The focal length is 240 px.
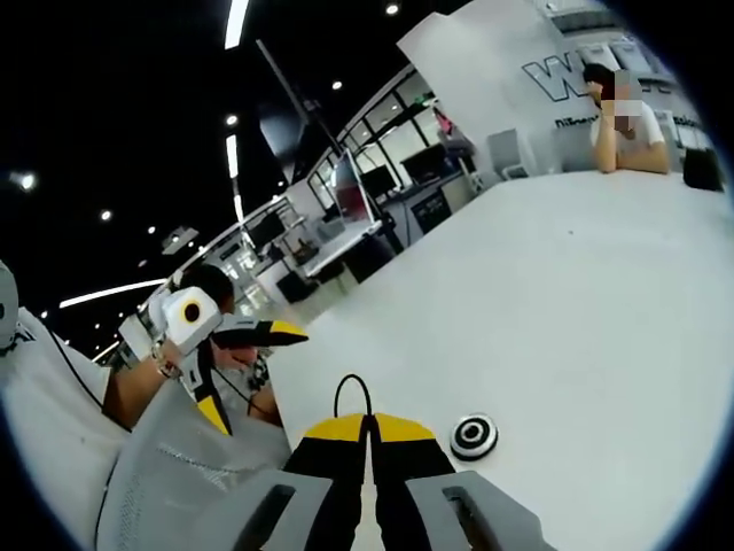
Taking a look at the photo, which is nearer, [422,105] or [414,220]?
[414,220]

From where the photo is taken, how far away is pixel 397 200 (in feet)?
6.961

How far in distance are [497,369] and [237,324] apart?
311 mm

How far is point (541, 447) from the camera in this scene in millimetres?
131

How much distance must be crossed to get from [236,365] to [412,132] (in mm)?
3801

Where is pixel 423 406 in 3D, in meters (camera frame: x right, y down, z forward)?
(0.059, 0.126, 0.239)

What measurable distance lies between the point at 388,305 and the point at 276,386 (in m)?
0.276

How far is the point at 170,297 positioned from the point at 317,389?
0.844 feet

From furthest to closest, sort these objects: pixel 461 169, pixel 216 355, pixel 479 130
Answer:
1. pixel 461 169
2. pixel 479 130
3. pixel 216 355

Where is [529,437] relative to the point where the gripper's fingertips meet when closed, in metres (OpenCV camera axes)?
(0.132, 0.063, 0.020)

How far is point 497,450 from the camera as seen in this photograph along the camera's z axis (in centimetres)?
15.4

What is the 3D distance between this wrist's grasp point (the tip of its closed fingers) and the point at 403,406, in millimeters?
150

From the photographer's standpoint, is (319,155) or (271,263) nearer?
(271,263)

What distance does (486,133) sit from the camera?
1.728 m

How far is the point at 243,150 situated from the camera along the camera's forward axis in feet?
9.188

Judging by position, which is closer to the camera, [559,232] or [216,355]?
[216,355]

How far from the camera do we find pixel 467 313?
0.333m

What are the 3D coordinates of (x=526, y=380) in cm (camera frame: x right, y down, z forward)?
(15.7, 8.9, 19.4)

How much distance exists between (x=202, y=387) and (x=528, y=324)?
1.250 ft

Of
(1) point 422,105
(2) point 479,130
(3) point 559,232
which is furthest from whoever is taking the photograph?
(1) point 422,105

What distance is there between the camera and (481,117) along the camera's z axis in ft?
5.452

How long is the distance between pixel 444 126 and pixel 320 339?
2.474 m

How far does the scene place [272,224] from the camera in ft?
10.695

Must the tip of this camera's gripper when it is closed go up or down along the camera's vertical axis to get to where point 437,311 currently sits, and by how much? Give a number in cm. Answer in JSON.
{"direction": "up", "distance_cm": 3.0}

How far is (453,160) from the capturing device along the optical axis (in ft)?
6.955

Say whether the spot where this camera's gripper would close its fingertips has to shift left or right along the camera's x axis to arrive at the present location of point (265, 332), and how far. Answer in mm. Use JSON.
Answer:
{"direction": "left", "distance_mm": 129}

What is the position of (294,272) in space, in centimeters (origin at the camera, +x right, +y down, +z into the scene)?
(-118.0, -29.7, 365.9)
